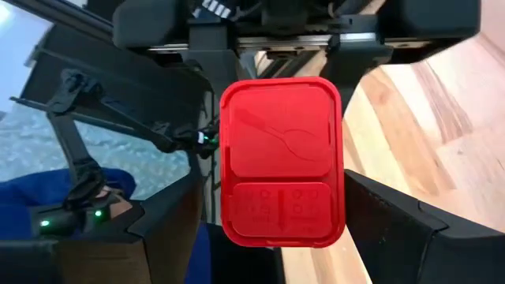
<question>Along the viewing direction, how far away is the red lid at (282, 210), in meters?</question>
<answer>0.094 meters</answer>
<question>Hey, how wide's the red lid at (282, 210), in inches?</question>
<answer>1.8 inches</answer>
